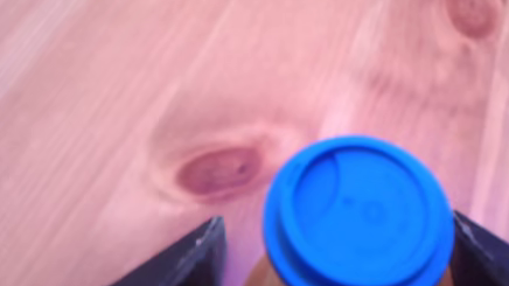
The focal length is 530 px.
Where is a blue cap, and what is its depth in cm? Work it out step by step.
Pixel: (358, 217)
Opposite edges: (284, 280), (431, 174)
Size in the image = √((431 − 284)² + (280 − 174)²) = 181 px
Physical size ≈ 3.5 cm
Distance = focal length × physical size / size in the image = 530 × 3.5 / 181 = 10.2 cm
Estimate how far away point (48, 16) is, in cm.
17.7
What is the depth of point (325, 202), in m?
0.100
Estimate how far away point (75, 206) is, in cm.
14.0
